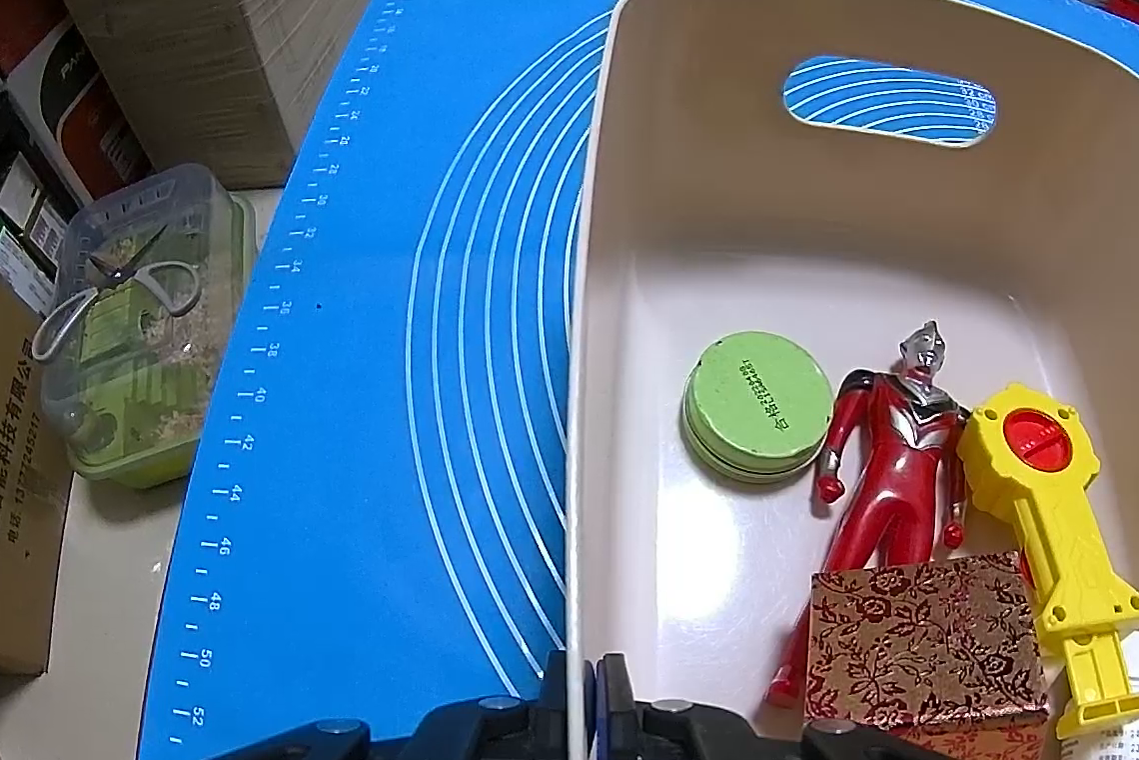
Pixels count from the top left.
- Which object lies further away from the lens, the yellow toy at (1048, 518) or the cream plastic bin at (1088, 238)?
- the cream plastic bin
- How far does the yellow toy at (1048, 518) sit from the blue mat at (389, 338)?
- roughly 23.2cm
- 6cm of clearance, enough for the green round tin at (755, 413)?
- yes
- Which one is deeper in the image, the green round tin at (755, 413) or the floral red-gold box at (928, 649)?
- the green round tin
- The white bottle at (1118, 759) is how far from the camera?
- roughly 17.5cm
